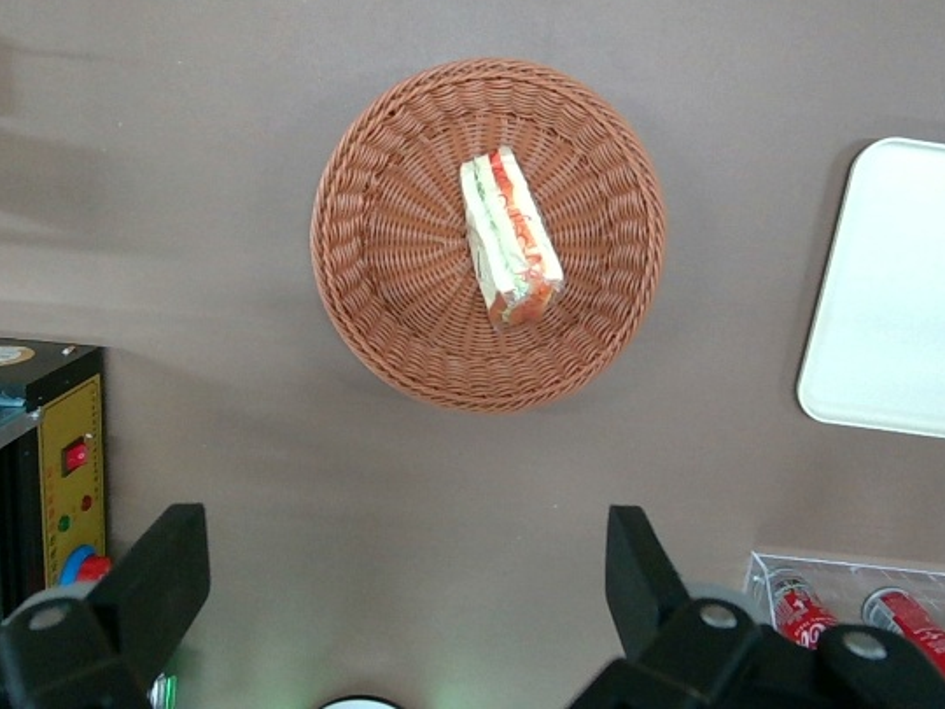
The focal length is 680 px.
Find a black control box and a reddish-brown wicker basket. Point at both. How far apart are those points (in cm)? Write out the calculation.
Black control box: at (4, 429), depth ≈ 49.7 cm
Reddish-brown wicker basket: at (371, 237), depth ≈ 60.3 cm
Difference in the image plane ≈ 29.8 cm
Depth difference = 60.3 - 49.7 = 10.6 cm
Total distance = sqrt(difference in the image plane^2 + depth difference^2) = sqrt(29.8^2 + 10.6^2) = 31.6 cm
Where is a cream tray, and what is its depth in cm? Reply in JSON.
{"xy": [931, 289], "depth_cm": 61.6}
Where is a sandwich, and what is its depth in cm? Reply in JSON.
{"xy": [508, 237], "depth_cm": 51.2}
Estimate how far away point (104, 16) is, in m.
0.578
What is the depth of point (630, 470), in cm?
65.7
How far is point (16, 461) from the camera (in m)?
0.520
